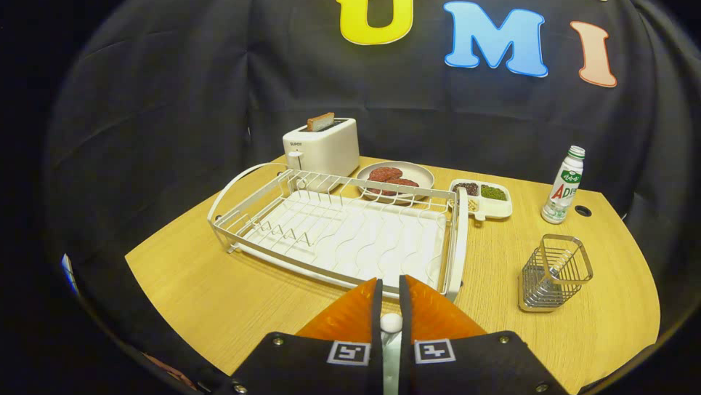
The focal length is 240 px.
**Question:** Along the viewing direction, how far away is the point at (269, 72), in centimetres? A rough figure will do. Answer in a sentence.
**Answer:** The distance from the camera to the point at (269, 72) is 82 cm.

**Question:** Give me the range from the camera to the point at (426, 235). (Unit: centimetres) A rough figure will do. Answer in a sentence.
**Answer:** In this image, the depth of the point at (426, 235) is roughly 39 cm.

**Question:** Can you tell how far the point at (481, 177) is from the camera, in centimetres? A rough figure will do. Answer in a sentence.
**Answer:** The point at (481, 177) has a depth from the camera of 61 cm.

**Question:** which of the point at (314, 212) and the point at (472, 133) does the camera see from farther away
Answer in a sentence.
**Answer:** Of the point at (314, 212) and the point at (472, 133), the more distant from the viewpoint is the point at (472, 133).

